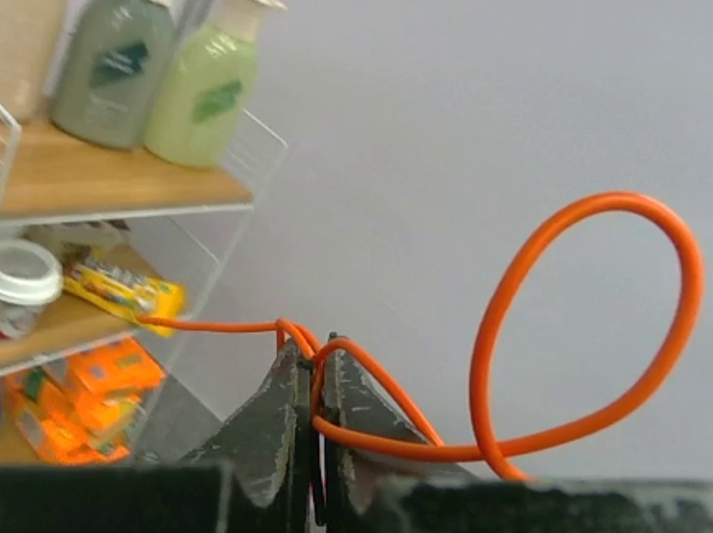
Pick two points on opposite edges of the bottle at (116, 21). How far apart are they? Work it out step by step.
Real size ≈ 7.7 cm
Edges: (85, 10), (173, 43)
Apparent size = sqrt((173 - 85)^2 + (43 - 10)^2) = 94 px
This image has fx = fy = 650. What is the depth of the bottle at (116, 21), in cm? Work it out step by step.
Depth = focal length * real size / apparent size = 650 * 7.7 / 94 = 53.2 cm
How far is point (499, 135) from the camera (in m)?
0.769
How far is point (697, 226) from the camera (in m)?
0.692
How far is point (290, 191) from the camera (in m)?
0.913
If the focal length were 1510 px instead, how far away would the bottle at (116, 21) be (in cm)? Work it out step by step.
Depth = focal length * real size / apparent size = 1510 * 7.7 / 94 = 123.7 cm
